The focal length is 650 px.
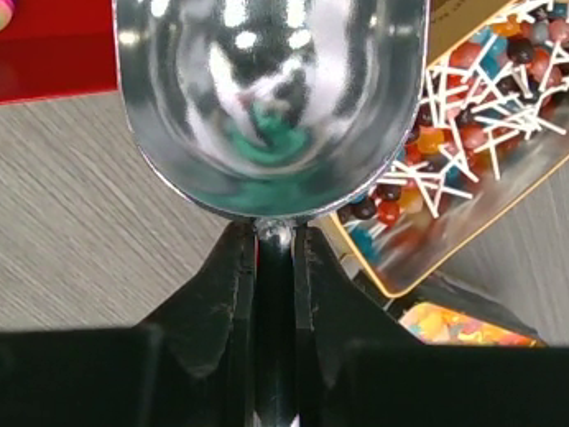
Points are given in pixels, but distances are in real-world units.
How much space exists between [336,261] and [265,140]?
2.8cm

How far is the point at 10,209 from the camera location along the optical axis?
0.263 meters

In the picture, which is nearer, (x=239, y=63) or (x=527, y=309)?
(x=239, y=63)

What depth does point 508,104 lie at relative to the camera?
1.129 feet

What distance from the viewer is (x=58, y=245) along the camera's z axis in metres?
0.283

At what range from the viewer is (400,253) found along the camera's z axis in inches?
13.85

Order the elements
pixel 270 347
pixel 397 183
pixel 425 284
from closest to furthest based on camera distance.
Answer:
pixel 270 347 → pixel 397 183 → pixel 425 284

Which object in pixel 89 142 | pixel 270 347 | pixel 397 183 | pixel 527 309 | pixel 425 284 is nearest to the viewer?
pixel 270 347

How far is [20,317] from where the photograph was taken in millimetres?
294

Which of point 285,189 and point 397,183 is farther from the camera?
point 397,183

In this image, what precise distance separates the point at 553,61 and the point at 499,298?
0.679 ft

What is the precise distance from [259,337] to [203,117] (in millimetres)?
44

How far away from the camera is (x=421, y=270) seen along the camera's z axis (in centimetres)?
33.7

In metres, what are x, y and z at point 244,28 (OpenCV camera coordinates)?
(-0.008, -0.037, 0.125)

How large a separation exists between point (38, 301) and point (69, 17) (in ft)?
0.435

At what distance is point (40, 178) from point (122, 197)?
37 mm

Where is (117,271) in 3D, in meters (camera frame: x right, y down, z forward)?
(-0.078, 0.027, 0.306)

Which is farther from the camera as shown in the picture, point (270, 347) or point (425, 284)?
point (425, 284)

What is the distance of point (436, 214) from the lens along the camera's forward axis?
1.146 feet

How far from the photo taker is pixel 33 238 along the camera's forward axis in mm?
276

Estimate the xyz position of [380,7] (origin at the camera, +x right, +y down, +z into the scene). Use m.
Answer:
(0.019, -0.041, 0.126)

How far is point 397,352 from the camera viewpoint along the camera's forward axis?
0.040m

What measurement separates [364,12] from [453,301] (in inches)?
10.55
